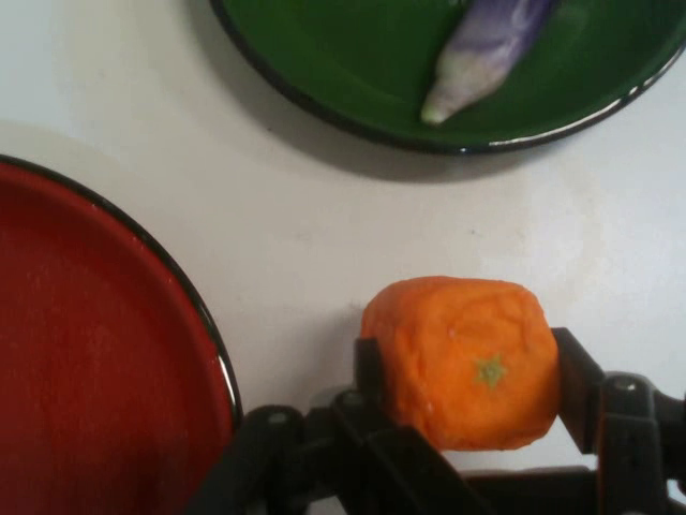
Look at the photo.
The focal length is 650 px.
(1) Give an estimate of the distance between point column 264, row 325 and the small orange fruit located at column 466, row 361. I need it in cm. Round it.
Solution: About 13cm
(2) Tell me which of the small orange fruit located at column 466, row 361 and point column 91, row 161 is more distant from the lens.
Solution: Point column 91, row 161
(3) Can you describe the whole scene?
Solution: Two dark-rimmed enamel-like dishes sit on a whitish surface, an apparently empty red one on the left and a green one at the top with a purple, pale-tipped object in it. In the lower part of the view, black gripper fingers hold a lumpy orange object with a small greenish star-shaped mark.
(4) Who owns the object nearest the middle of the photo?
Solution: I can't tell who owns it from a photo.
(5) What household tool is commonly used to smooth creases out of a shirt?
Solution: An iron
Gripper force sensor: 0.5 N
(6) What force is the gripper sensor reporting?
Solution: 0.5 N
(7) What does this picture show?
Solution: A black gripper is holding a wrinkled orange fruit-like object over a white surface, near a red dish and a green dish.
